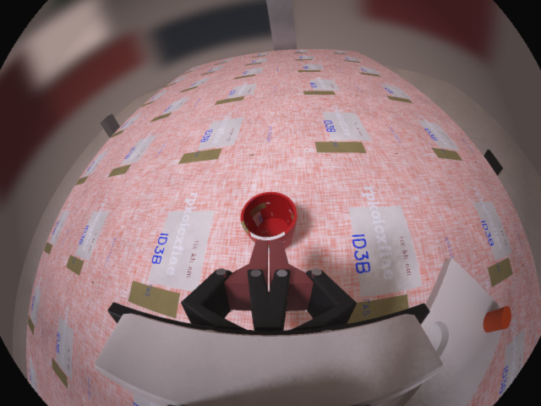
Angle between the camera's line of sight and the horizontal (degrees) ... 53
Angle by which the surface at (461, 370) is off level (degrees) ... 0
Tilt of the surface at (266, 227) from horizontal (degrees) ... 0
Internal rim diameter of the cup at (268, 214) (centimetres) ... 4.6
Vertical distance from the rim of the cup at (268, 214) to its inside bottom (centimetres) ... 3.9
